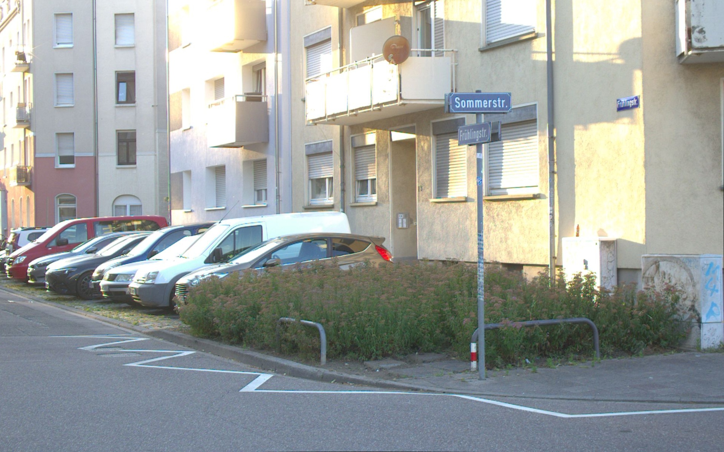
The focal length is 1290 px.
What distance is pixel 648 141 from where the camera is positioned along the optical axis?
19952mm

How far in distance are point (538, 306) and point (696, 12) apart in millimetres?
5757

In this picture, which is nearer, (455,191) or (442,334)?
(442,334)

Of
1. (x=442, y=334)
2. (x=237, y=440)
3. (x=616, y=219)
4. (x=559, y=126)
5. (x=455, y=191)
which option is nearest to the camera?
(x=237, y=440)

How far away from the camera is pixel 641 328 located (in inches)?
587

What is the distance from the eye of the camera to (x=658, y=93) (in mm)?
19746

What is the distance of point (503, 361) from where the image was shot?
46.6 ft

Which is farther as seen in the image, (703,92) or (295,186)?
(295,186)

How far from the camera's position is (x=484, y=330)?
14.1 metres

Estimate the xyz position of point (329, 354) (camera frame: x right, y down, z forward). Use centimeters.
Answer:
(-35, 153, 1500)

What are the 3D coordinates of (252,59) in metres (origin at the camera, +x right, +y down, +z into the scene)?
(-3.15, -4.75, 38.11)

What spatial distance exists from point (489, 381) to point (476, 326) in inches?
69.0

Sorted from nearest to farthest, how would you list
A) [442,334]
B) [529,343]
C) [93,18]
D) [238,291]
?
[529,343], [442,334], [238,291], [93,18]

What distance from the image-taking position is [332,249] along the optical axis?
23125 millimetres

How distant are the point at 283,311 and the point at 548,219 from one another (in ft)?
25.6

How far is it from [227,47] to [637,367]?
25896 millimetres

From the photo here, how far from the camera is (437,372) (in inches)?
534

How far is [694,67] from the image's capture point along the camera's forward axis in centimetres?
1953

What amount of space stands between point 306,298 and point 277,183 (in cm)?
2133

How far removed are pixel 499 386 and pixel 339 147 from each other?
1986 centimetres

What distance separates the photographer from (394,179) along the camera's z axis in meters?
28.9

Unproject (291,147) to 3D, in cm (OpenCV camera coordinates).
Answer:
(-183, -198, 3491)

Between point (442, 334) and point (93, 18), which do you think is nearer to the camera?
point (442, 334)
